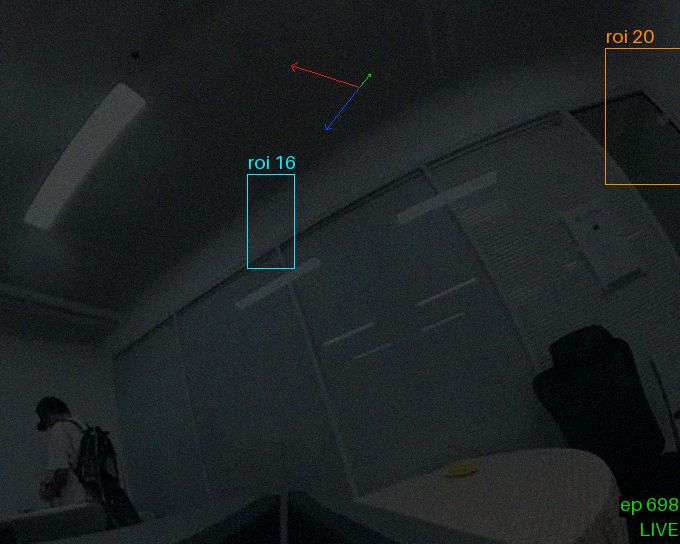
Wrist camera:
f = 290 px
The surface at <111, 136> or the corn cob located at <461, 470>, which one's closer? the corn cob located at <461, 470>
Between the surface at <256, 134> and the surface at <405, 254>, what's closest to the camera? the surface at <405, 254>
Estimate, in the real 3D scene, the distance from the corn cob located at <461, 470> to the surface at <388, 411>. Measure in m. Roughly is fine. 0.5 meters
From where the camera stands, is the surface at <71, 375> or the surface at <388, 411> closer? the surface at <388, 411>
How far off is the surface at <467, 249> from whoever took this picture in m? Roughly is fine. 1.6 meters
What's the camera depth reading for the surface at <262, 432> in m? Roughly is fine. 1.5 meters
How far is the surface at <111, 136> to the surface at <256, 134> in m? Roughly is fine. 1.3 meters
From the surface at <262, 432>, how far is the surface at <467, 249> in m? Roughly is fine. 1.6 meters
